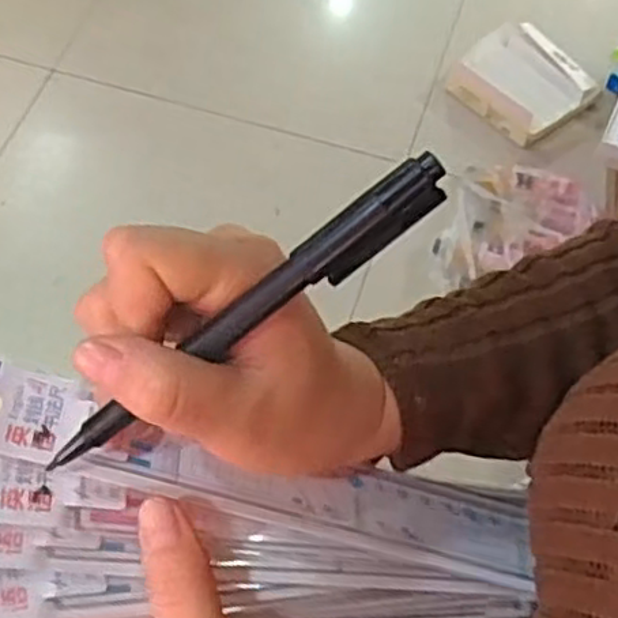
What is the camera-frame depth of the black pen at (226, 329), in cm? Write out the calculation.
Edge pixels: (49, 468), (441, 161)
True size across the view ~ 14.1 cm
Apparent size = sqrt((441 - 49)**2 + (468 - 161)**2) = 498 px
Focal length ~ 850 px
Depth = focal length * true size / apparent size = 850 * 14.1 / 498 = 24.1 cm
